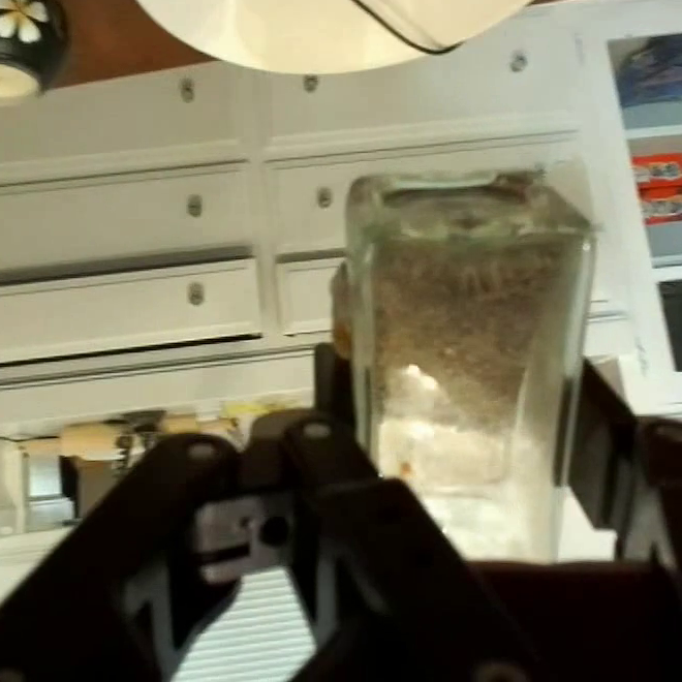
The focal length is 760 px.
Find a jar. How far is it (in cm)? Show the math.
Pixel: (467, 320)
Opposite edges: (335, 346), (579, 373)
Span in pixels = sqrt((579 - 335)**2 + (373 - 346)**2) = 245 px
True span ~ 4.7 cm
Depth = focal length * true span / span in pixels = 760 * 4.7 / 245 = 14.6 cm
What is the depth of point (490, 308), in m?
0.14
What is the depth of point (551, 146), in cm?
151.0
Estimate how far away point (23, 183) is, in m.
1.39
